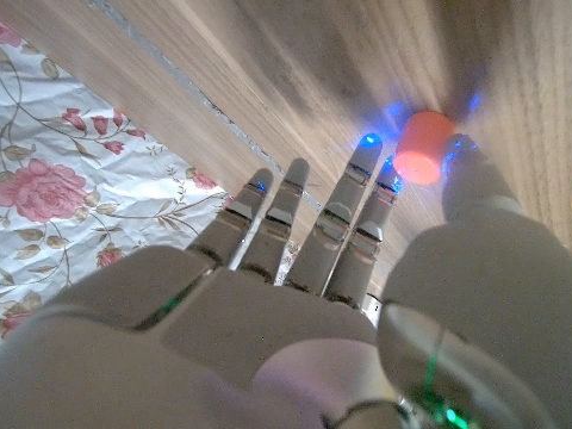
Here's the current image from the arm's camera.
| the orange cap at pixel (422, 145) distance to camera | 12.0 cm |
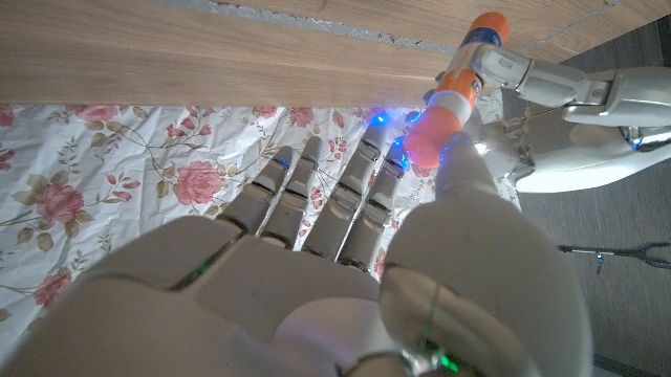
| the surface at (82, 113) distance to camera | 38.9 cm |
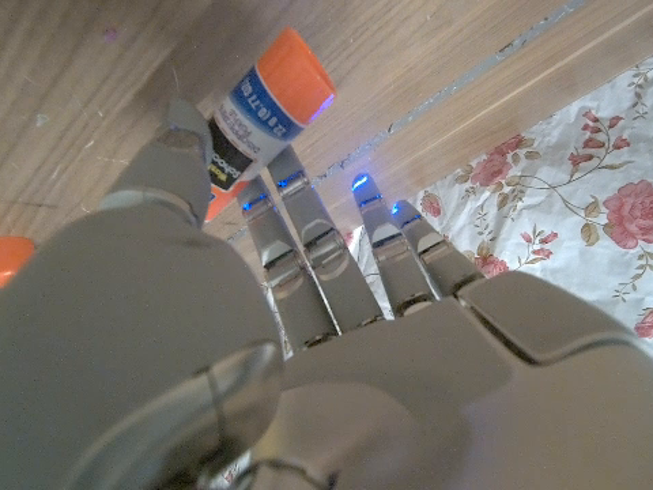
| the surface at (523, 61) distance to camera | 27.0 cm |
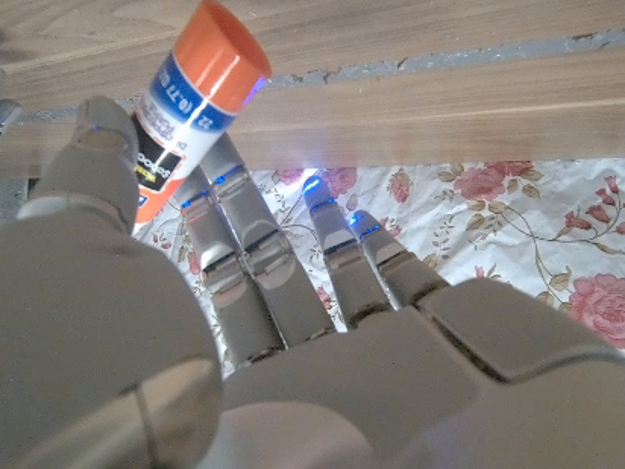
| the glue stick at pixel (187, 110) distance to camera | 10.9 cm |
